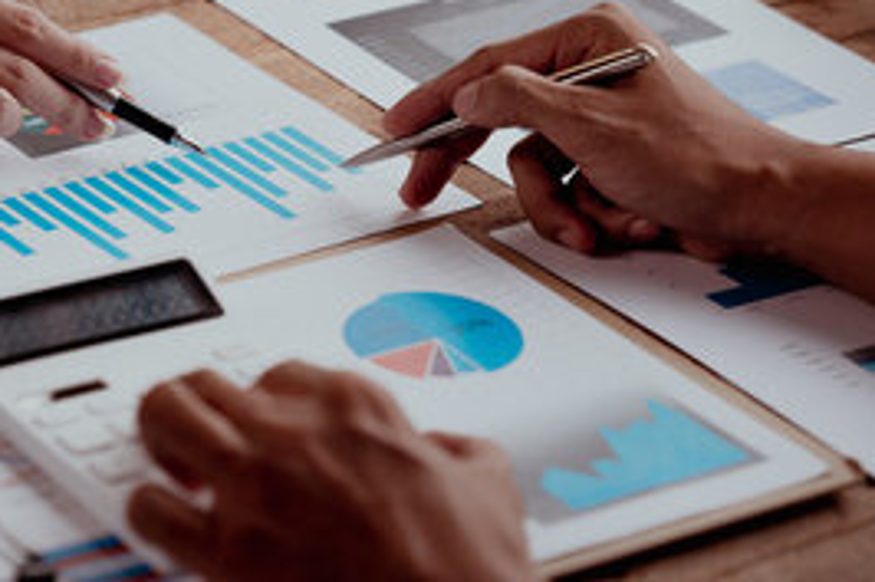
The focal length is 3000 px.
closest between the calculator and the pen at (462,126) ... The calculator
Distance (the calculator at (93,373), the pen at (462,126)) ... 23.5 centimeters
the pen at (462,126) maximum length ... 13.0 centimeters
